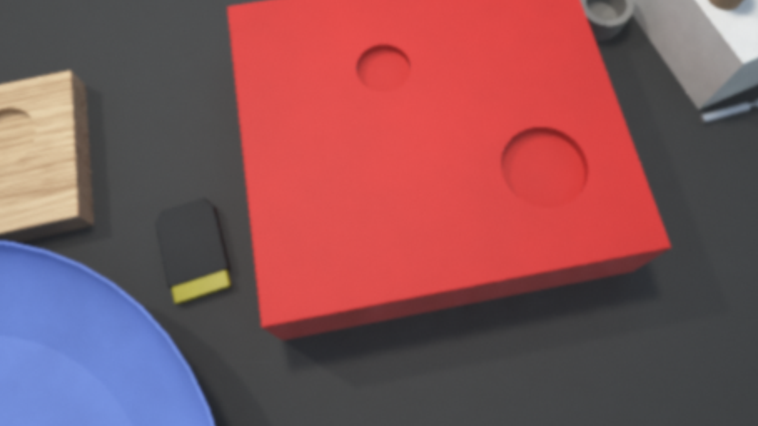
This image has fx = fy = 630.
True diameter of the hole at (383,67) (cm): 3
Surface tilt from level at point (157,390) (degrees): 28
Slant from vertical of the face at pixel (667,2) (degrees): 0
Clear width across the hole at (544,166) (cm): 4
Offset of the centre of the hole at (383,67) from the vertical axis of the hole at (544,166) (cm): 9
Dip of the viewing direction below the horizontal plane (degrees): 73
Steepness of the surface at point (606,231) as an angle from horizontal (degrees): 0
